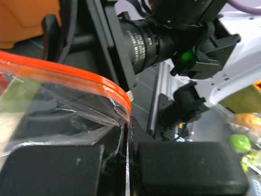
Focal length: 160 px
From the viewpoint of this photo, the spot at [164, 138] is 44 centimetres away.
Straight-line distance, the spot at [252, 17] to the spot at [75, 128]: 28 centimetres.
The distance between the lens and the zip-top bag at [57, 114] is 11 centimetres.
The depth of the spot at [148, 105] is 50 centimetres.
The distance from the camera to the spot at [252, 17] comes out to 23 centimetres.
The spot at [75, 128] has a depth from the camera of 12 centimetres.
